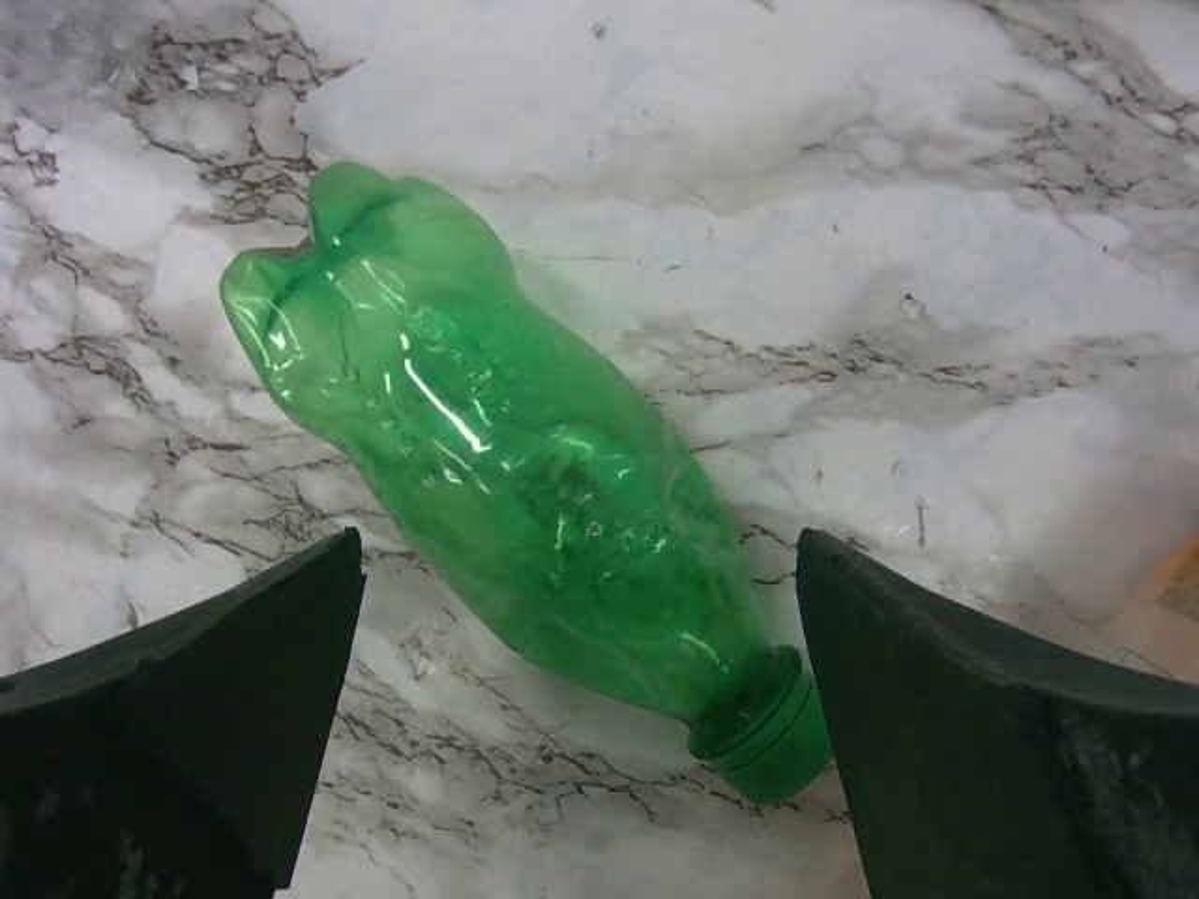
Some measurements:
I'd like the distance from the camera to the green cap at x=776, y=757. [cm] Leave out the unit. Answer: 15.1
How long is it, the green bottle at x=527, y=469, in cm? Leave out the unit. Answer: 15.3
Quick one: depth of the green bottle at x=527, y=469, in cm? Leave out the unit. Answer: 14.5
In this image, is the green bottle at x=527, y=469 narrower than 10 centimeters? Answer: yes
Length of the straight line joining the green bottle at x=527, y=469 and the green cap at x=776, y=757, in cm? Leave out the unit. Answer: 7.9
